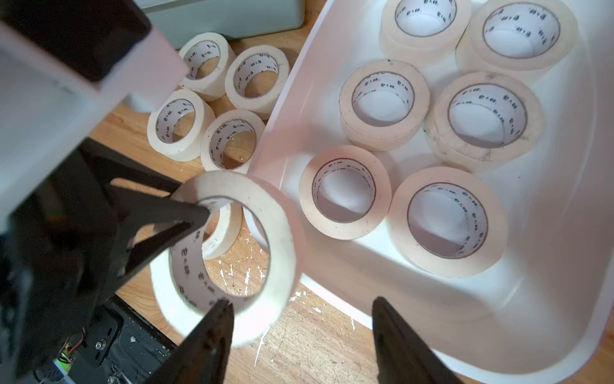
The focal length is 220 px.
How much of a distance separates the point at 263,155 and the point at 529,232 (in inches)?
10.89

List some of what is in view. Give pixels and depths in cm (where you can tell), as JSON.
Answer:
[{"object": "box", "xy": [531, 316]}, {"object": "loose rolls", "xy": [182, 152], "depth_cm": 31.1}]

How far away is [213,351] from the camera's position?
0.252 feet

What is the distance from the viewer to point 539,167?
21.9 cm

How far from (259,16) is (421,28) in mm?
215

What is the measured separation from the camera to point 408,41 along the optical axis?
0.25 m

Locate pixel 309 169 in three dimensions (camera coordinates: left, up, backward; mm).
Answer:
(-9, 20, -244)

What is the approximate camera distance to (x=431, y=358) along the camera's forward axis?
6.2cm

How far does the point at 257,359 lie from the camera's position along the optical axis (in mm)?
275

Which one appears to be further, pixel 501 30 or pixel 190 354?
pixel 501 30

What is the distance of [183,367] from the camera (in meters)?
0.06

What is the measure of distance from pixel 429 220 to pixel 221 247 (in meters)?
0.25

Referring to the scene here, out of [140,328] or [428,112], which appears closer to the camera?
[428,112]

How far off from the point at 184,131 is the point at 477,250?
1.328ft

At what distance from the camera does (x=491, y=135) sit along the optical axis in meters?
0.23

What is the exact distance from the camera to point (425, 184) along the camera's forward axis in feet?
0.73

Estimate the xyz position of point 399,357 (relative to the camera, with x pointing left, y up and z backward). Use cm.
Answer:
(-3.2, -5.2, -7.1)
